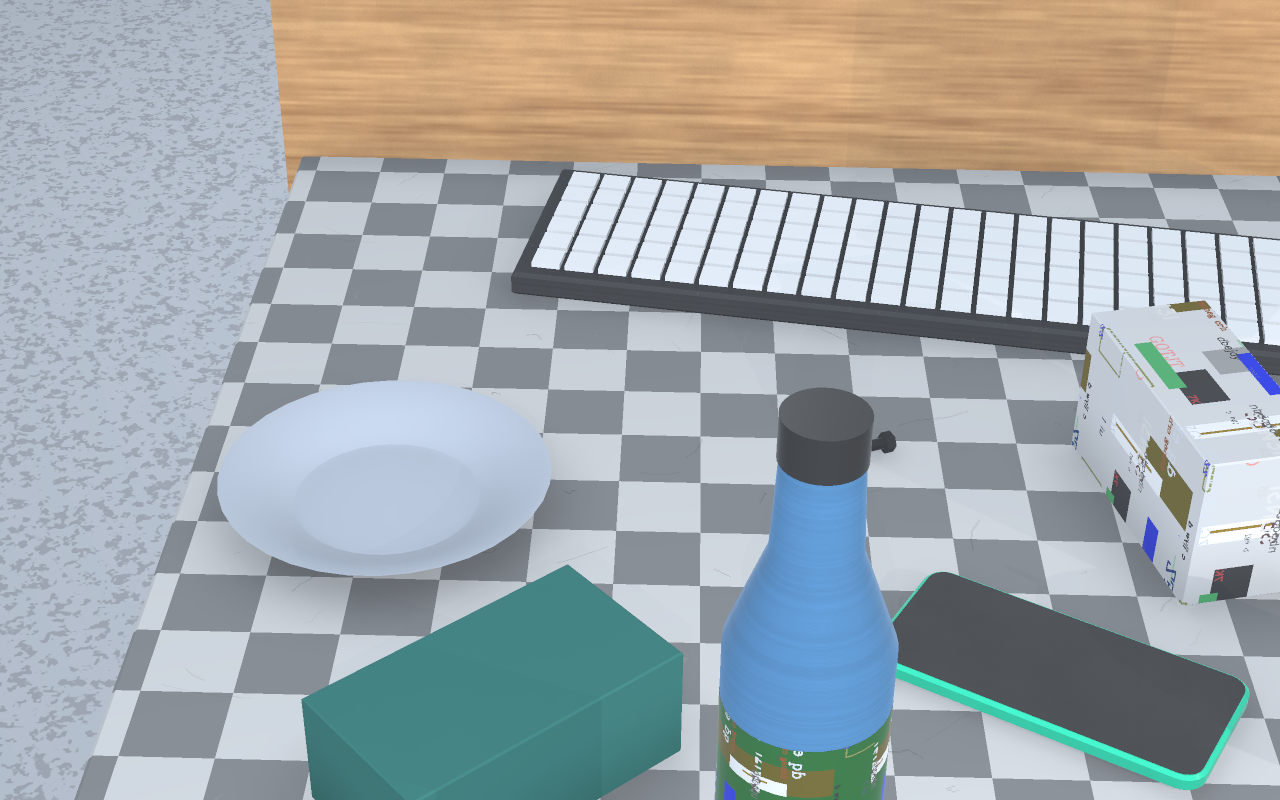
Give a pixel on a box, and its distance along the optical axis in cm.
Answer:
[504, 705], 79.0 cm

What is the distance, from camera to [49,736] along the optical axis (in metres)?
1.868

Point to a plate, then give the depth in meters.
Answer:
(384, 478), 0.997 meters

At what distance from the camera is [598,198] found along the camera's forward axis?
3.966 feet

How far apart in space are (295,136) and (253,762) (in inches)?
21.36

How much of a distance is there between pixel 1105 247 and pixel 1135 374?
23.3 centimetres

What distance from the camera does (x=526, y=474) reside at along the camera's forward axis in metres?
0.982

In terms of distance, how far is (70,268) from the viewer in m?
2.565

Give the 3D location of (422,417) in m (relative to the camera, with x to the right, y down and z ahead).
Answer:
(-0.109, 0.009, 1.028)

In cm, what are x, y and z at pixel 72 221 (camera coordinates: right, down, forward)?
(-73.8, -23.2, 266.5)

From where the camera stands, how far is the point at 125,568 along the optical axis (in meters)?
2.071

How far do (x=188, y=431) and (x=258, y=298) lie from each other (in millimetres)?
1168

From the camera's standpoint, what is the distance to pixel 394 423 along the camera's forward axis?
1027mm

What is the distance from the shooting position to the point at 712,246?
1.163 metres

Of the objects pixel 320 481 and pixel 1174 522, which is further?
pixel 320 481

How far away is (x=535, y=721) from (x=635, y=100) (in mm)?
568

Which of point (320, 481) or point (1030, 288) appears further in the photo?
point (1030, 288)

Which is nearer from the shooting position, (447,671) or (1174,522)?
(447,671)

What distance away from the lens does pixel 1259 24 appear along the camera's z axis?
4.007 feet
